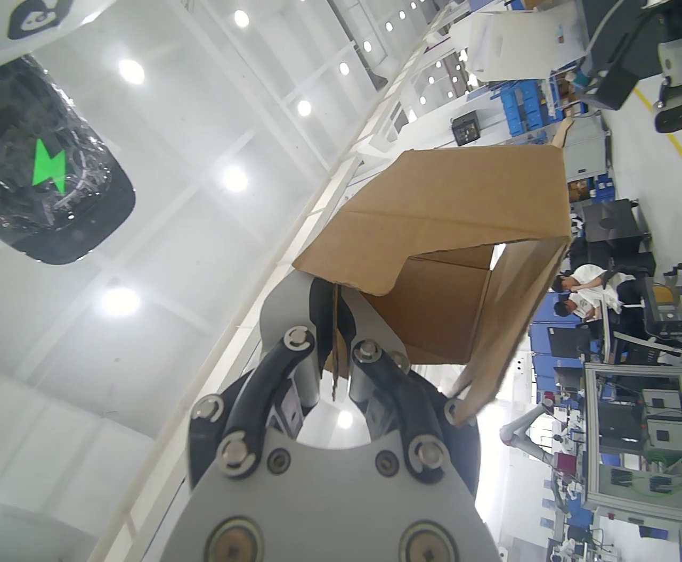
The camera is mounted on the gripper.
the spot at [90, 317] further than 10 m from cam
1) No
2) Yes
1
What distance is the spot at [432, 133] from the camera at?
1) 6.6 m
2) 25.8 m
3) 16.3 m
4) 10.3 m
1
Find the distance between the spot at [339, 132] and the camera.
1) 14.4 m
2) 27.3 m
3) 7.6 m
3
